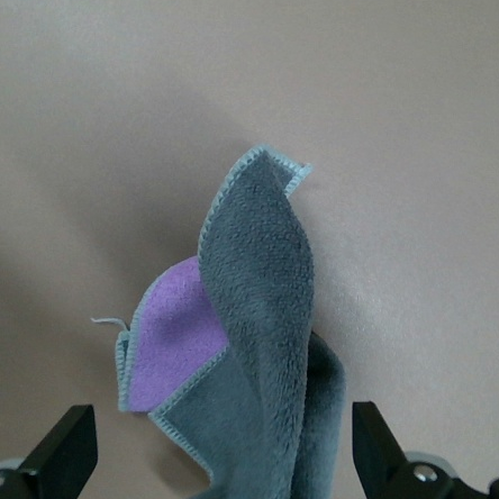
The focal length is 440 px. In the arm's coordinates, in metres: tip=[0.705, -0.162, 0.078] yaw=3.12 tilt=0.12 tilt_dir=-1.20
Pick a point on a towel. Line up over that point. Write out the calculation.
Towel: pixel (225, 363)
Where the gripper would land: (239, 359)
Gap right in the picture ≈ -0.009 m
Gap up in the picture ≈ -0.002 m
Picture right, in the arm's axes = (cos(yaw), sin(yaw)) = (cos(3.12), sin(3.12)) = (-1.000, 0.022)
Picture up, in the arm's axes = (-sin(yaw), cos(yaw)) = (-0.022, -1.000)
Move = gap right · picture right + gap up · picture up = -0.009 · (-1.000, 0.022) + (-0.002) · (-0.022, -1.000) = (0.009, 0.002) m
Goal = tip + move = (0.705, -0.162) + (0.009, 0.002) = (0.714, -0.160) m
Distance to move = √(0.009² + 0.002²) = 0.009 m
Lined up already (within 0.02 m)? 0.009 < 0.02, so yes
